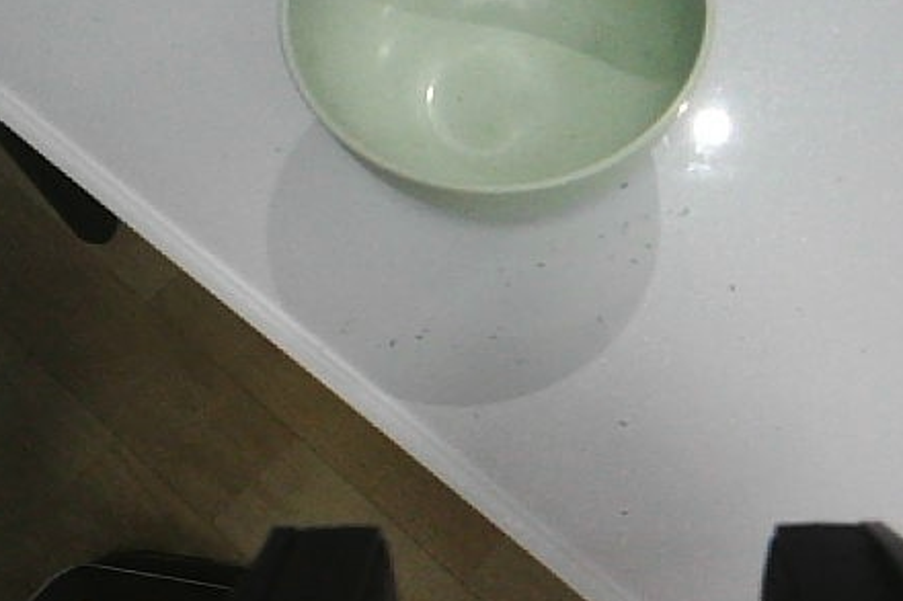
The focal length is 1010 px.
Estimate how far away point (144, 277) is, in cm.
122.4
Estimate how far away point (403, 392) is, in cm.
33.1
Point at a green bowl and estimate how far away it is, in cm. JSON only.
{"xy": [495, 23], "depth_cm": 37.5}
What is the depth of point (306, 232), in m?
0.351
